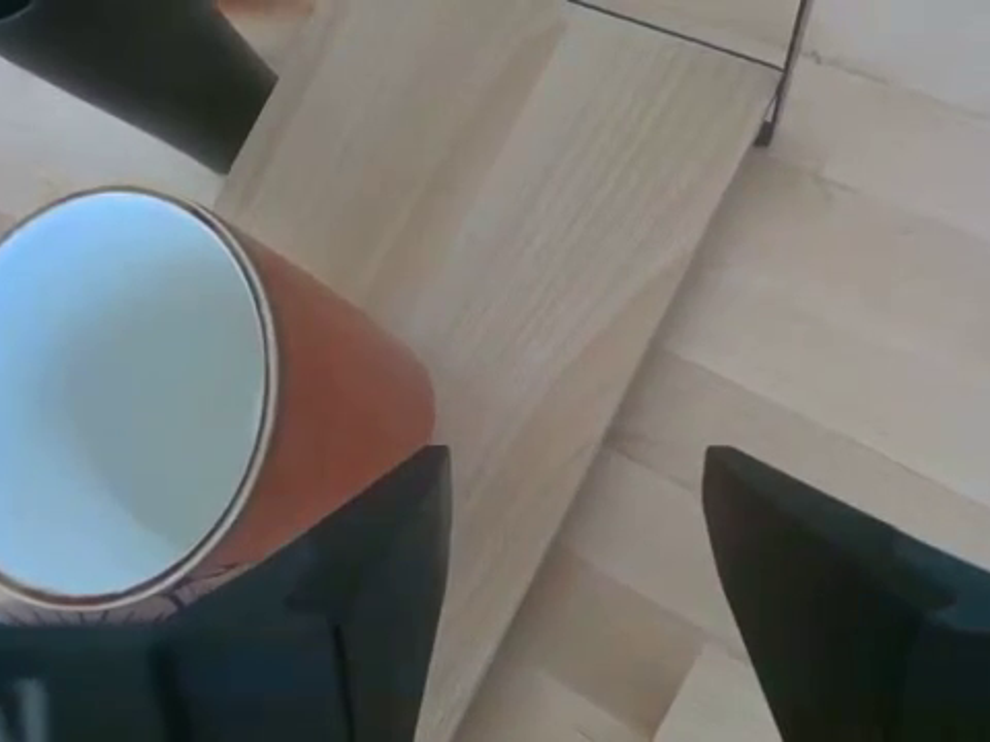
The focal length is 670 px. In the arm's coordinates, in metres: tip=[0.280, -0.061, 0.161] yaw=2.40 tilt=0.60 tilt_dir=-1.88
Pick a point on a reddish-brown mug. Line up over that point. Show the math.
Reddish-brown mug: pixel (137, 392)
Going straight down, the gripper lands at: (668, 490)
Gap right in the picture ≈ -0.108 m
Gap up in the picture ≈ 0.020 m
Picture right, in the arm's axes = (cos(yaw), sin(yaw)) = (cos(2.40), sin(2.40)) = (-0.737, 0.675)
Picture up, in the arm's axes = (-sin(yaw), cos(yaw)) = (-0.675, -0.737)
Move = gap right * picture right + gap up * picture up = -0.108 * (-0.737, 0.675) + 0.020 * (-0.675, -0.737) = (0.066, -0.088) m
New position = tip + move = (0.280, -0.061) + (0.066, -0.088) = (0.346, -0.149) m
Distance to move = sqrt(0.066^2 + (-0.088)^2) = 0.110 m
Lined up to begin with (within 0.02 m)? 0.110 >= 0.02, so no
